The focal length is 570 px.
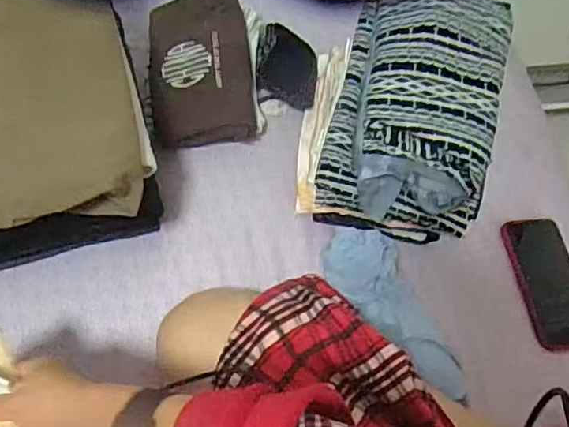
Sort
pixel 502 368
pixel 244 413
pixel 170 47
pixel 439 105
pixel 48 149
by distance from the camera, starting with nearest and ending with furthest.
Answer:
pixel 244 413, pixel 48 149, pixel 439 105, pixel 502 368, pixel 170 47

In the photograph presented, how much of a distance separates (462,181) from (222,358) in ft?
1.040

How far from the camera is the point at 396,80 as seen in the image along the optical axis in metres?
0.611

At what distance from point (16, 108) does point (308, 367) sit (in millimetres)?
374

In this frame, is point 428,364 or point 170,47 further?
point 170,47

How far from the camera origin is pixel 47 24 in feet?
1.862

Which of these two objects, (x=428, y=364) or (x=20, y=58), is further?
(x=428, y=364)

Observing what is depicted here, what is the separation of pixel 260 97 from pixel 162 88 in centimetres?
13.1

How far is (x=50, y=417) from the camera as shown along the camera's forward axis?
0.463m

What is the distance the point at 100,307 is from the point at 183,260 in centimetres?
10.9

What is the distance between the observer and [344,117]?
664 millimetres

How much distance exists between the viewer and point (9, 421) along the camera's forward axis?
45.1cm

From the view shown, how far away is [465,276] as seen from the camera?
0.711 meters

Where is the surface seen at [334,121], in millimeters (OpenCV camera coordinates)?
(58, -107, 668)

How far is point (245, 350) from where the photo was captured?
0.513 metres

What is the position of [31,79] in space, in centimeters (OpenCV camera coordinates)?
(-25.1, -13.3, 54.8)

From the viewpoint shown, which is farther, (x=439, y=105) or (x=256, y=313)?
(x=439, y=105)

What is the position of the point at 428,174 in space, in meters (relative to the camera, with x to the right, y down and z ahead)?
(0.155, -0.043, 0.624)

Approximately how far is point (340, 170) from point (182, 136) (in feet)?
0.707

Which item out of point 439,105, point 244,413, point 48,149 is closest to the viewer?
point 244,413

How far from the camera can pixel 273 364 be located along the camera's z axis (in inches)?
20.18

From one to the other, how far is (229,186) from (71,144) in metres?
0.230

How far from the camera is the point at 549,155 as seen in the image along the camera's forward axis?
797mm
